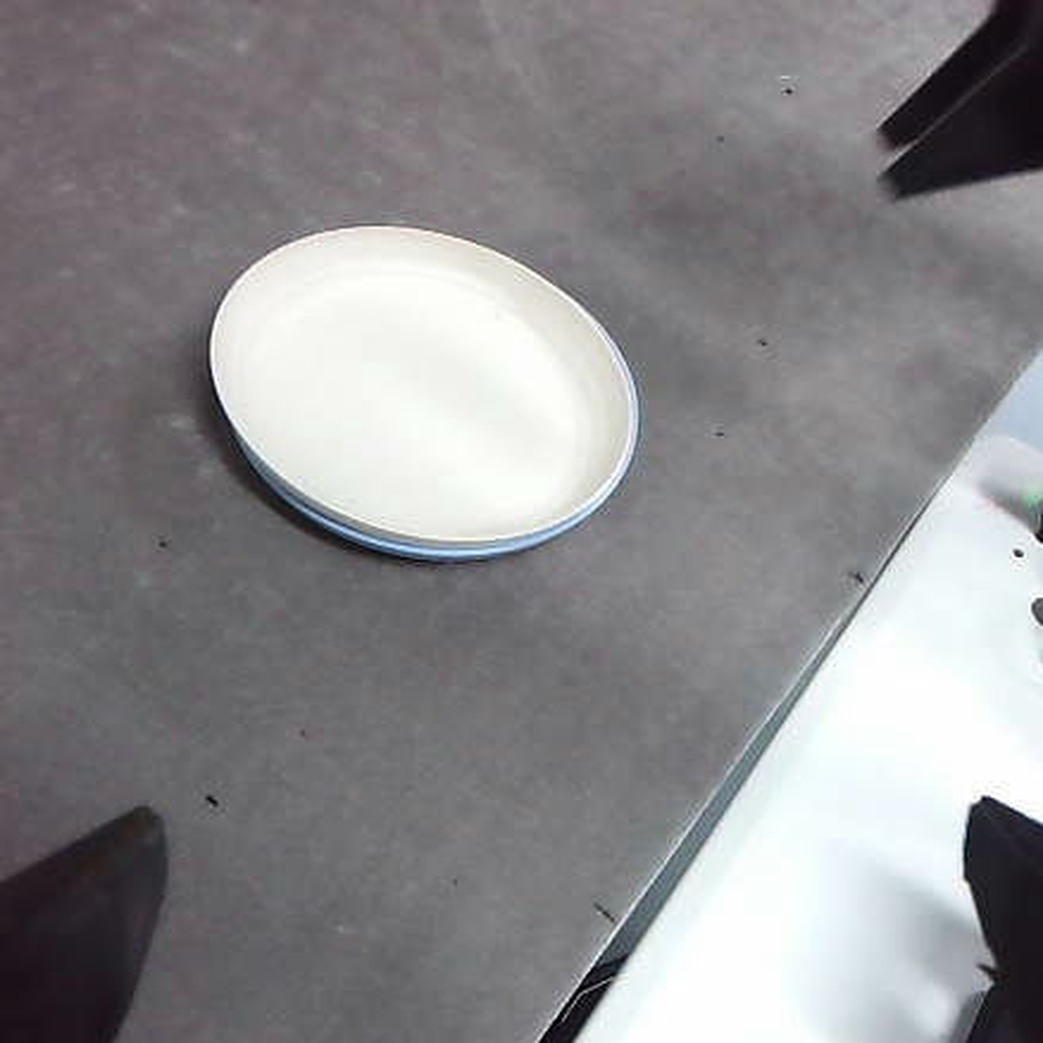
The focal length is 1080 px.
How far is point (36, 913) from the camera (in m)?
0.097
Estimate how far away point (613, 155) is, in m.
0.699
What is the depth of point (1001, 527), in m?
0.578
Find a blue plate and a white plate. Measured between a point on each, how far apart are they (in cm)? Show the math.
Blue plate: pixel (415, 539), depth ~ 48.1 cm
White plate: pixel (422, 384), depth ~ 54.8 cm
Gap across the image ~ 8.1 cm
Depth gap = 54.8 - 48.1 = 6.7 cm
Straight-line distance = sqrt(gap across the image**2 + depth gap**2) = sqrt(8.1**2 + 6.7**2) = 10.5 cm
